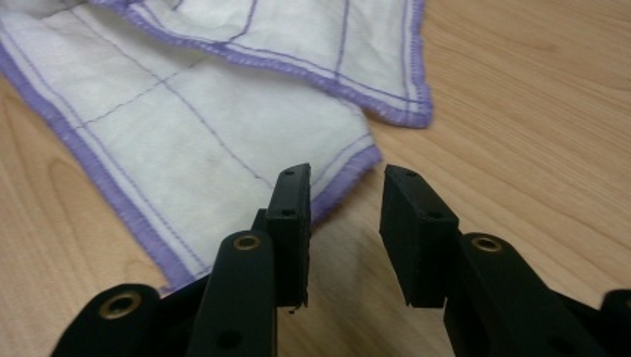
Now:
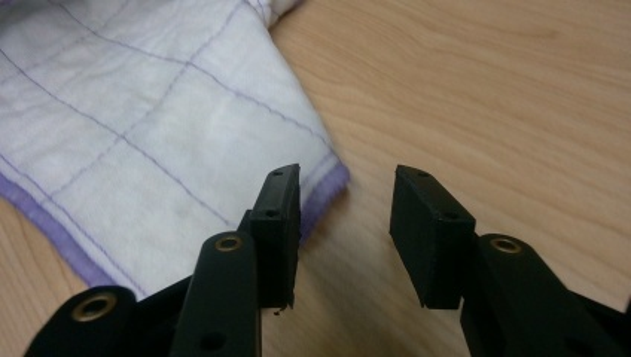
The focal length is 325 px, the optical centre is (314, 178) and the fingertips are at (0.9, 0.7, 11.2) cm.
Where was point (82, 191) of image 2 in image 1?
[118, 124]
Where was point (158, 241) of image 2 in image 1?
[188, 183]
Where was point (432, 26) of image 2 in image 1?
[443, 25]
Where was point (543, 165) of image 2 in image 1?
[533, 164]
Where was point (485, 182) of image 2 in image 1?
[481, 173]
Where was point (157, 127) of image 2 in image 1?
[199, 78]
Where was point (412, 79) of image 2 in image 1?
[422, 72]
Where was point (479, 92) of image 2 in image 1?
[482, 92]
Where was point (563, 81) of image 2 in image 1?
[557, 91]
